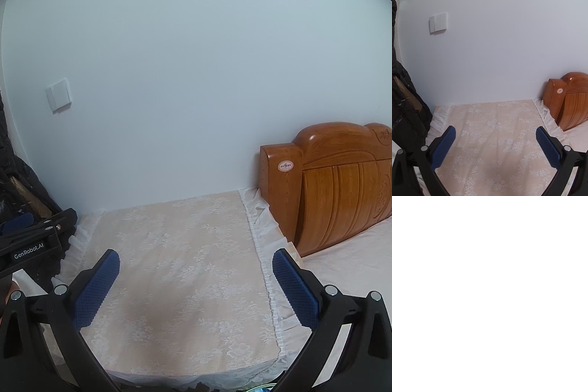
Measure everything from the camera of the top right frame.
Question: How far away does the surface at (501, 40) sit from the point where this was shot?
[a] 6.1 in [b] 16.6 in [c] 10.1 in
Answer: [b] 16.6 in

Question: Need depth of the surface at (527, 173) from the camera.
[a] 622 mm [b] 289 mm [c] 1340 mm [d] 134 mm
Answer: [b] 289 mm

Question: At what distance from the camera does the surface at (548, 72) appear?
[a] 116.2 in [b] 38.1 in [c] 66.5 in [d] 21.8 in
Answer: [d] 21.8 in

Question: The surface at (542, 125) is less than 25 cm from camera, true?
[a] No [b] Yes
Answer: [a] No

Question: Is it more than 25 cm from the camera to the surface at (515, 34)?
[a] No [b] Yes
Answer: [b] Yes

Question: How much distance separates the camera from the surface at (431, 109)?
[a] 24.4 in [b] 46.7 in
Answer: [a] 24.4 in

